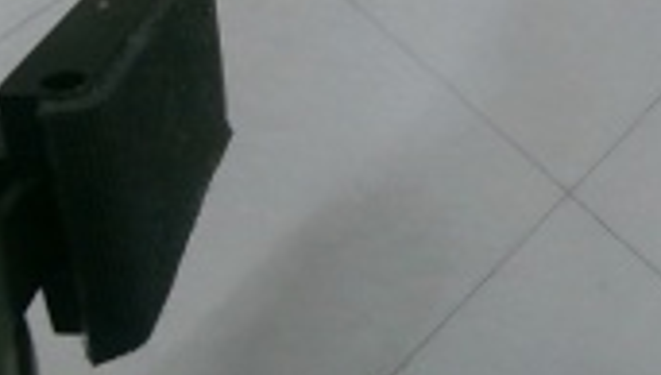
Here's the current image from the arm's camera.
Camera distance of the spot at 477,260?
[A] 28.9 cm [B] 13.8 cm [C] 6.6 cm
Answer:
[B] 13.8 cm
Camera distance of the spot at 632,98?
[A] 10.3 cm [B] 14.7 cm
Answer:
[B] 14.7 cm
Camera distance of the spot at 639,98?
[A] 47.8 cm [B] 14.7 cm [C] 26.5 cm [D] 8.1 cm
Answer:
[B] 14.7 cm
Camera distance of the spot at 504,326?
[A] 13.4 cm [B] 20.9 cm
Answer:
[A] 13.4 cm
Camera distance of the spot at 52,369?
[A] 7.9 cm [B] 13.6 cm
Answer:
[B] 13.6 cm
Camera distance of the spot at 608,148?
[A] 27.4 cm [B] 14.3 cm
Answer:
[B] 14.3 cm
